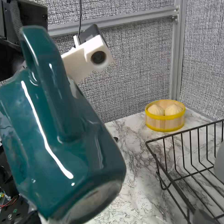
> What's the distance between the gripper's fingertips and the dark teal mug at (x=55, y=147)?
Approx. 5.6 cm
